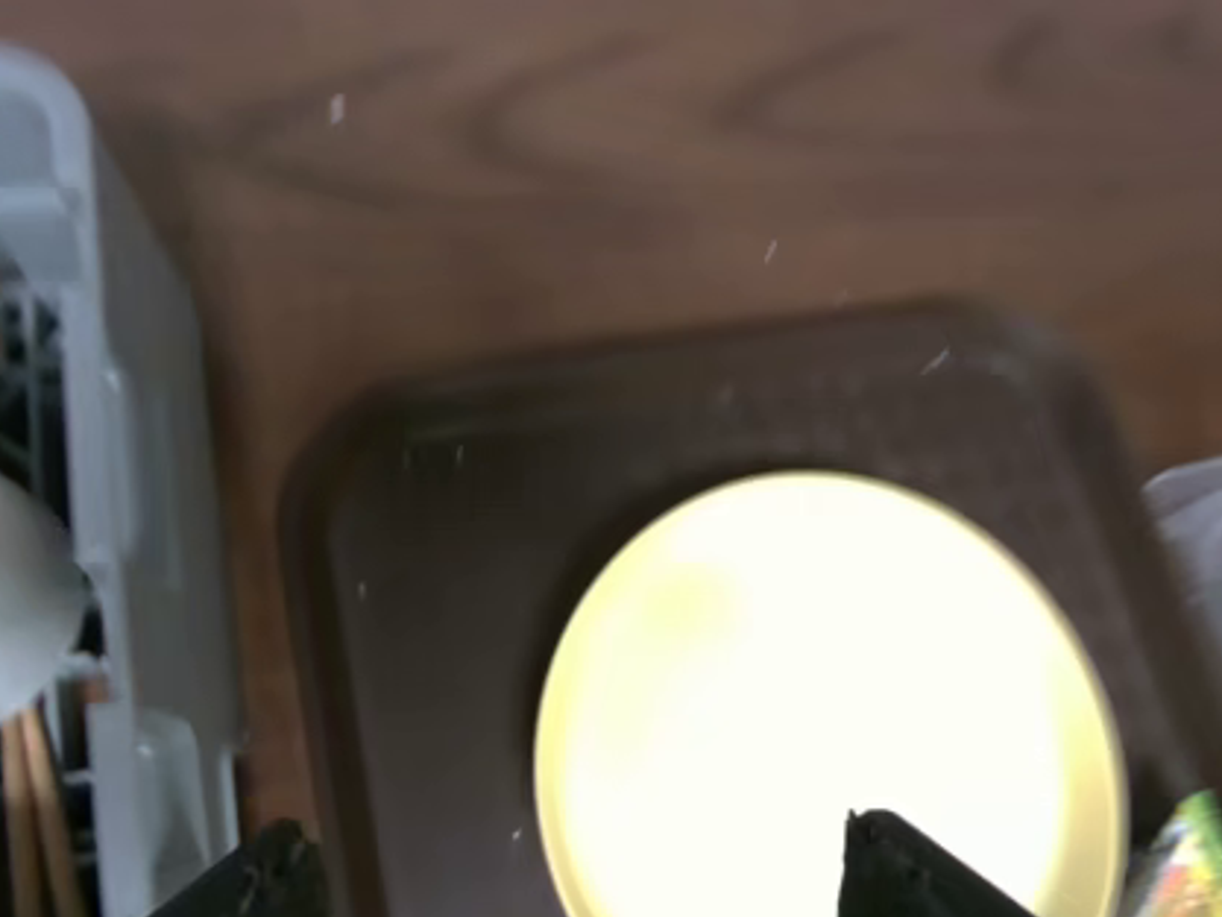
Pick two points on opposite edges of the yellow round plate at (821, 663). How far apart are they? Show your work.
Actual size ~ 18.6 cm
Edge pixels: (553, 872), (1076, 643)
Size in pixels = sqrt((1076 - 553)**2 + (872 - 643)**2) = 571 px
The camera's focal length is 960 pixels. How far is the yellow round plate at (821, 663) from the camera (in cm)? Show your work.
Distance = focal length * actual size / size in pixels = 960 * 18.6 / 571 = 31.3 cm
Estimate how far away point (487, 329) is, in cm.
33.1
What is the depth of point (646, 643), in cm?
30.4
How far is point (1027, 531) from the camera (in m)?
0.34
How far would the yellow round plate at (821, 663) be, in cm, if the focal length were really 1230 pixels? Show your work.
Distance = focal length * actual size / size in pixels = 1230 * 18.6 / 571 = 40.1 cm
